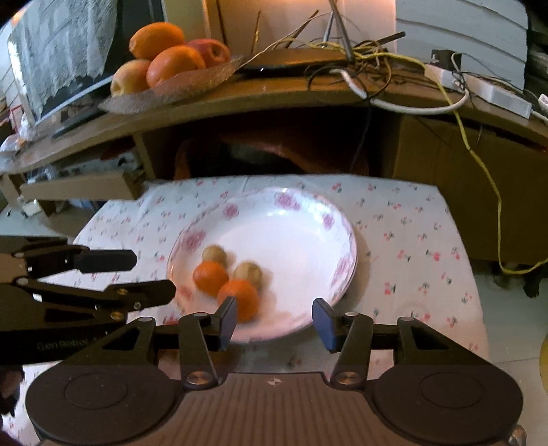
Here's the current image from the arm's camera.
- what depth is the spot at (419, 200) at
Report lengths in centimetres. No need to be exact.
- It's 29 centimetres away.
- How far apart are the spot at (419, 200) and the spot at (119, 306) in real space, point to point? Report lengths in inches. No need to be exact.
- Approximately 13 inches.
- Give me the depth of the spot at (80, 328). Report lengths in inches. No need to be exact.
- Close to 3 inches.
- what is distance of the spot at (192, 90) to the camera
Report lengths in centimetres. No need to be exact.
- About 29 centimetres from the camera.
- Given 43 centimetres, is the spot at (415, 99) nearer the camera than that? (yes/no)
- yes
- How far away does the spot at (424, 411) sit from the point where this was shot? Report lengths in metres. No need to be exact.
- 0.04 metres, roughly.
